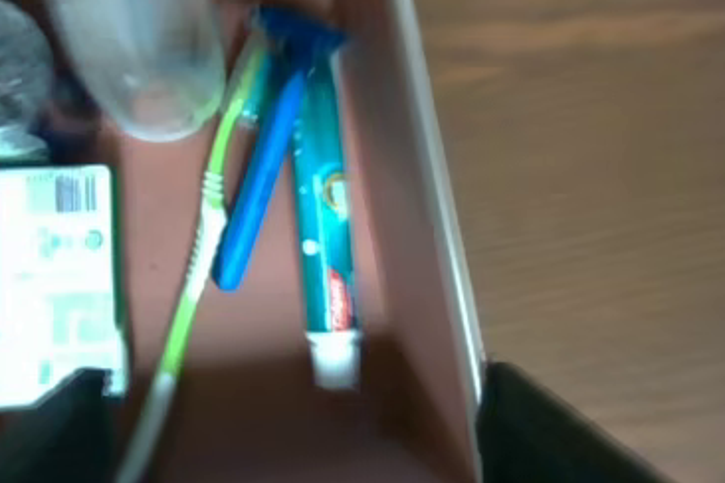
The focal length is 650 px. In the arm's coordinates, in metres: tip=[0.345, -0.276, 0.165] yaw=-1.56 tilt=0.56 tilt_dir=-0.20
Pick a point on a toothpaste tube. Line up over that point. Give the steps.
Toothpaste tube: pixel (317, 131)
Where the gripper would land: (220, 290)
Error right in the picture ≈ 0.038 m
Error up in the picture ≈ 0.065 m
Picture right, in the arm's axes = (cos(yaw), sin(yaw)) = (cos(-1.56), sin(-1.56)) = (0.011, -1.000)
Picture up, in the arm's axes = (-sin(yaw), cos(yaw)) = (1.000, 0.011)
Move = error right × picture right + error up × picture up = 0.038 × (0.011, -1.000) + 0.065 × (1.000, 0.011) = (0.065, -0.037) m
Goal = tip + move = (0.345, -0.276) + (0.065, -0.037) = (0.410, -0.313) m
Distance to move = √(0.065² + (-0.037)²) = 0.075 m
Lined up already (within 0.02 m)? 0.075 ≥ 0.02, so no
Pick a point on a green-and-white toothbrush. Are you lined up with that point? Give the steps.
Green-and-white toothbrush: pixel (246, 90)
Where the gripper would land: (220, 290)
Error right in the picture ≈ 0.009 m
Error up in the picture ≈ 0.082 m
Picture right, in the arm's axes = (cos(yaw), sin(yaw)) = (cos(-1.56), sin(-1.56)) = (0.011, -1.000)
Picture up, in the arm's axes = (-sin(yaw), cos(yaw)) = (1.000, 0.011)
Move = error right × picture right + error up × picture up = 0.009 × (0.011, -1.000) + 0.082 × (1.000, 0.011) = (0.082, -0.008) m
Goal = tip + move = (0.345, -0.276) + (0.082, -0.008) = (0.427, -0.284) m
Distance to move = √(0.082² + (-0.008)²) = 0.082 m
Lined up (within 0.02 m)? 0.082 ≥ 0.02, so no
